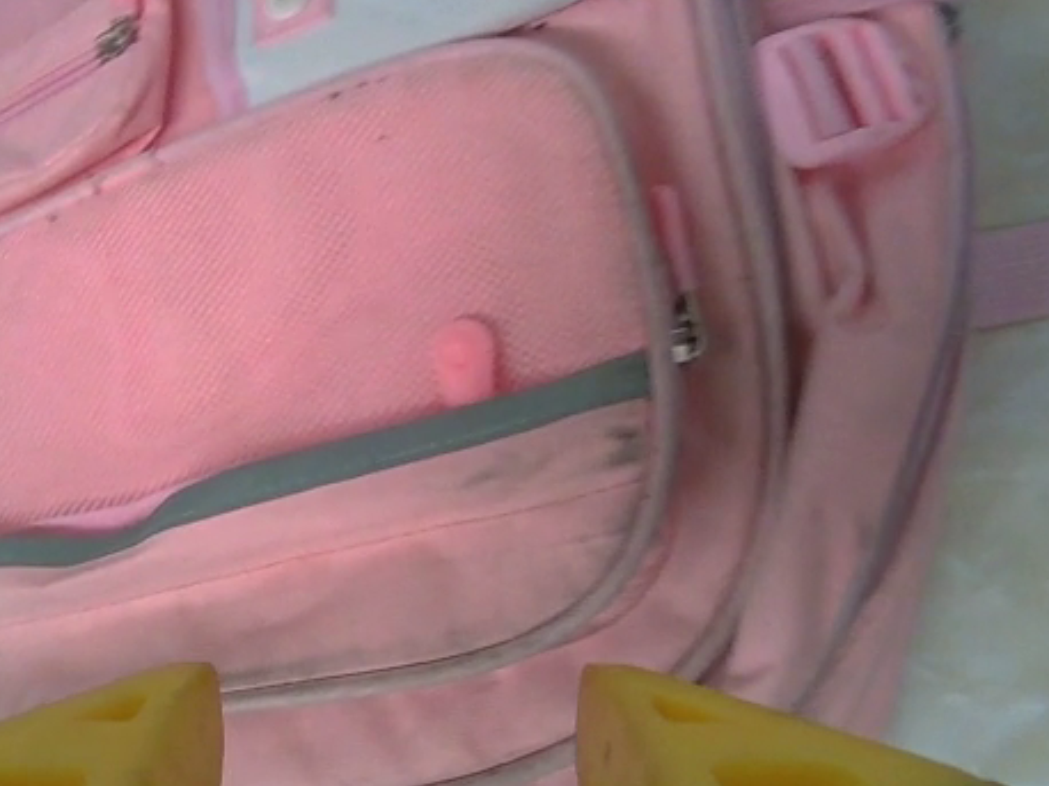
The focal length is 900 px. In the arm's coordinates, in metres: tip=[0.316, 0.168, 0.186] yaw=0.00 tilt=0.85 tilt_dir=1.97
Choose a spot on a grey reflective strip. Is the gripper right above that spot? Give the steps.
Grey reflective strip: at (619, 381)
Spot straight below the gripper: (588, 685)
Gap right in the image ≈ 0.011 m
Gap up in the image ≈ 0.060 m
Image right, in the arm's axes = (cos(yaw), sin(yaw)) = (cos(0.00), sin(0.00)) = (1.000, 0.000)
Image up, in the arm's axes = (-sin(yaw), cos(yaw)) = (0.000, 1.000)
Move = gap right × image right + gap up × image up = 0.011 × (1.000, 0.000) + 0.060 × (0.000, 1.000) = (0.011, 0.060) m
New position = tip + move = (0.316, 0.168) + (0.011, 0.060) = (0.327, 0.228) m
Length of the move = √(0.011² + 0.060²) = 0.061 m
Lined up (within 0.02 m)? 0.061 ≥ 0.02, so no
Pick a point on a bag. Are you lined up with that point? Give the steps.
Bag: at (406, 232)
Spot straight below the gripper: (588, 685)
Gap right in the image ≈ -0.038 m
Gap up in the image ≈ 0.106 m
Image right, in the arm's axes = (cos(yaw), sin(yaw)) = (cos(0.00), sin(0.00)) = (1.000, 0.000)
Image up, in the arm's axes = (-sin(yaw), cos(yaw)) = (0.000, 1.000)
Move = gap right × image right + gap up × image up = -0.038 × (1.000, 0.000) + 0.106 × (0.000, 1.000) = (-0.038, 0.106) m
New position = tip + move = (0.316, 0.168) + (-0.038, 0.106) = (0.278, 0.274) m
Length of the move = √((-0.038)² + 0.106²) = 0.113 m
Lined up (within 0.02 m)? 0.113 ≥ 0.02, so no
